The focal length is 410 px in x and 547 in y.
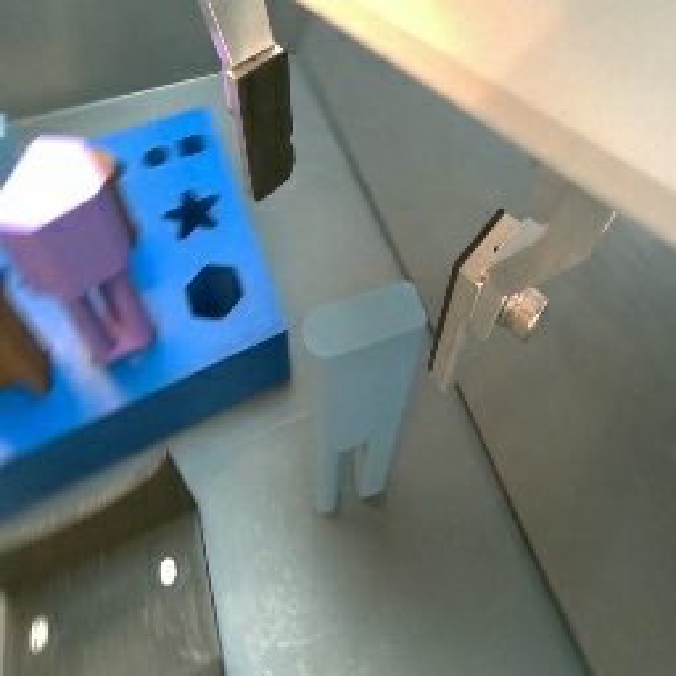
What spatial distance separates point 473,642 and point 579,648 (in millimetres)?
62

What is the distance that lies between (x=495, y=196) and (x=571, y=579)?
8.27 inches

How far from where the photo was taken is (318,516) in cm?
28.8

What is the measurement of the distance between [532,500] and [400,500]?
8.9 cm

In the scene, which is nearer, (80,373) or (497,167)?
(80,373)

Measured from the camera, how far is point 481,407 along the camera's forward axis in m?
0.310

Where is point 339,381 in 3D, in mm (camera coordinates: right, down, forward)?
(4, 14, 179)

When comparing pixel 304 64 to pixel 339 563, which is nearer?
pixel 339 563

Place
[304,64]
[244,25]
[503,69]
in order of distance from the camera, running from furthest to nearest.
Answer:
[304,64]
[244,25]
[503,69]

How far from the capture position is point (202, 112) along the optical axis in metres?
0.407

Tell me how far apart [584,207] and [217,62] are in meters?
0.538

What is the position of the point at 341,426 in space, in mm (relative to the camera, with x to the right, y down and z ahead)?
(6, 33, 207)

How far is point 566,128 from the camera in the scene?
6.6cm

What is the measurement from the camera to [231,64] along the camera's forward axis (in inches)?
4.94

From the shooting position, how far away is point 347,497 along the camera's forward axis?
294mm

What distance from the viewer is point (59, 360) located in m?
0.280

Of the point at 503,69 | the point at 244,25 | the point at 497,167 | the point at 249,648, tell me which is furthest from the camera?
the point at 497,167

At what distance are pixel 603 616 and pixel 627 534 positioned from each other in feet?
0.129

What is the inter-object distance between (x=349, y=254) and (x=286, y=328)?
12.5 cm

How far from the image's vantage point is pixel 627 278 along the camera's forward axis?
255 millimetres

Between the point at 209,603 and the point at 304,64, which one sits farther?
the point at 304,64

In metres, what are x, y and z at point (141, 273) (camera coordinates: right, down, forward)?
(-0.145, -0.037, 0.315)

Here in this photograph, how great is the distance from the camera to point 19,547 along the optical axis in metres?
0.223
